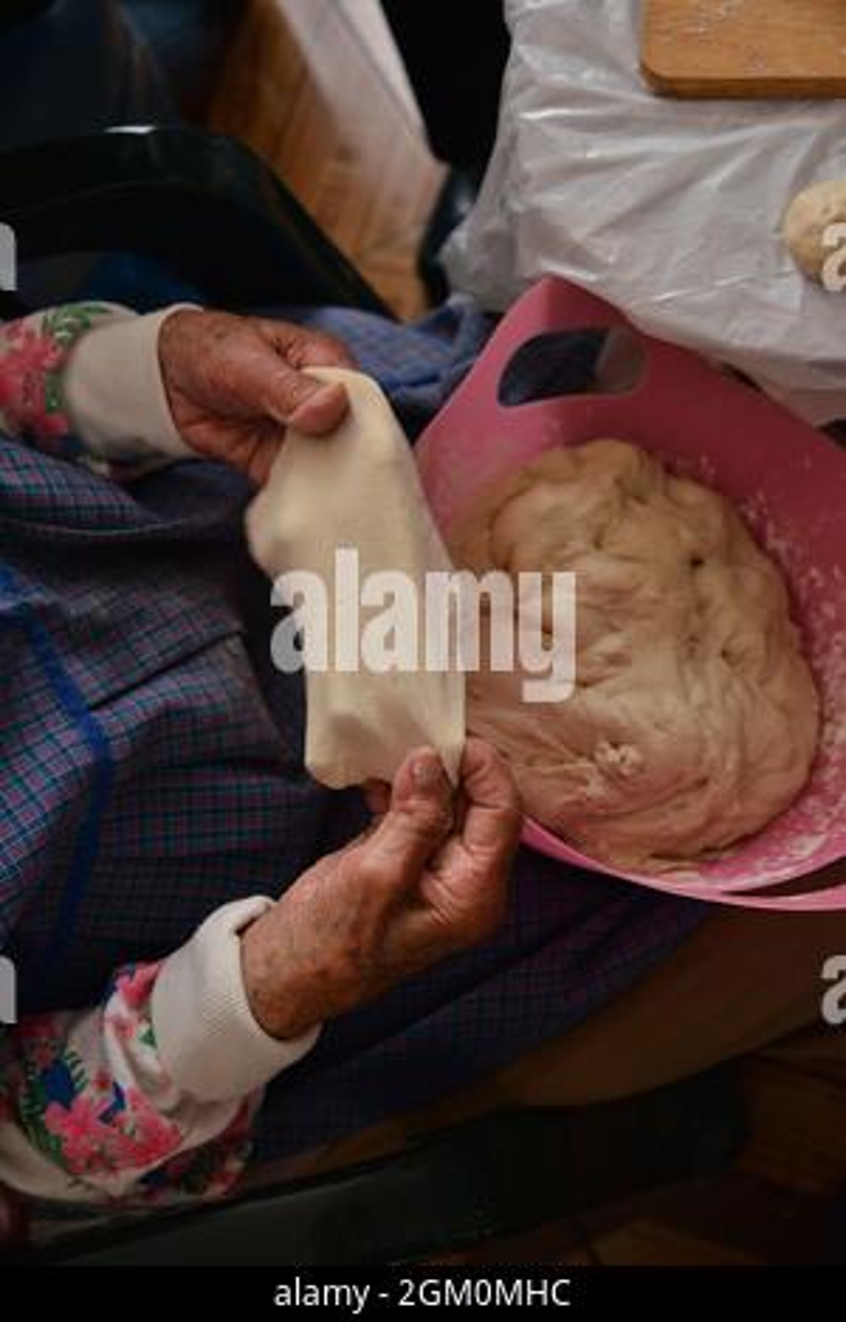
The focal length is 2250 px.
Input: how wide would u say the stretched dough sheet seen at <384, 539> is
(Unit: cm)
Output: 7.4 cm
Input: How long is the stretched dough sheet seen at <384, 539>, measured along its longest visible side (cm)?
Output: 18.5 cm
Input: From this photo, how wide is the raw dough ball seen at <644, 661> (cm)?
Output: 21.0 cm
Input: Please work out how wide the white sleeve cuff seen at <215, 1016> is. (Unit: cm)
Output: 8.2 cm
